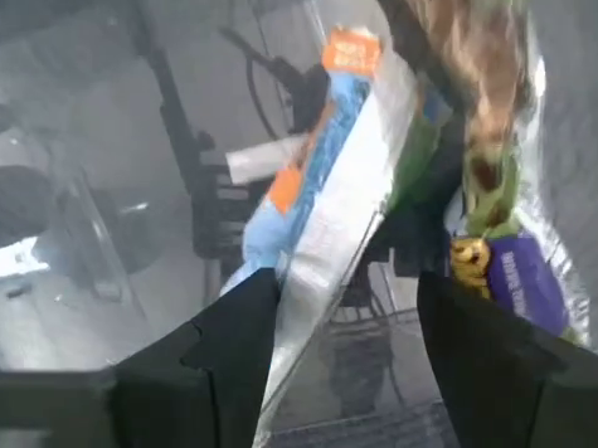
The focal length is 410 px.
To land the fingertips on the brown bar @ (x=494, y=184), translate the gripper 2.9 cm right, 3.2 cm up and 1.2 cm back.
